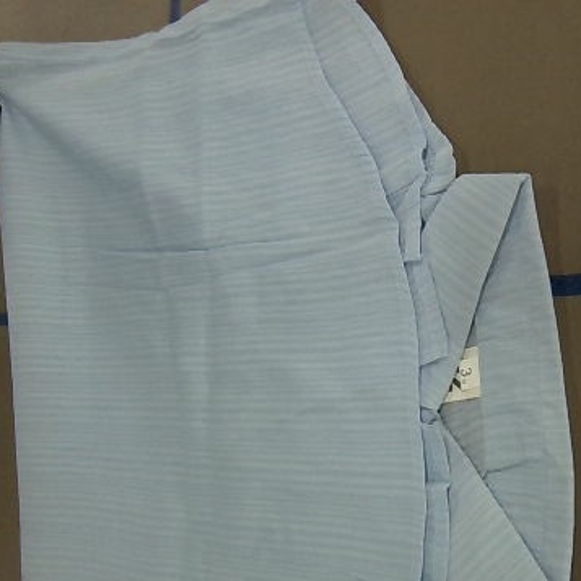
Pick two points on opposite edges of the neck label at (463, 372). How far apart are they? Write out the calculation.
Physical size ≈ 2.2 cm
Edges: (463, 355), (463, 401)
Size in pixels = 401 - 355 = 46 px
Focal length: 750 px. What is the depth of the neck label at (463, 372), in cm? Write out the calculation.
Depth = focal length · physical size / size in pixels = 750 · 2.2 / 46 = 35.9 cm
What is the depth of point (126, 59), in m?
0.518
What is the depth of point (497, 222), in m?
0.363
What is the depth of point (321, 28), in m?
0.431
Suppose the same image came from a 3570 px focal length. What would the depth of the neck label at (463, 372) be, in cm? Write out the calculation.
Depth = focal length · physical size / size in pixels = 3570 · 2.2 / 46 = 170.7 cm
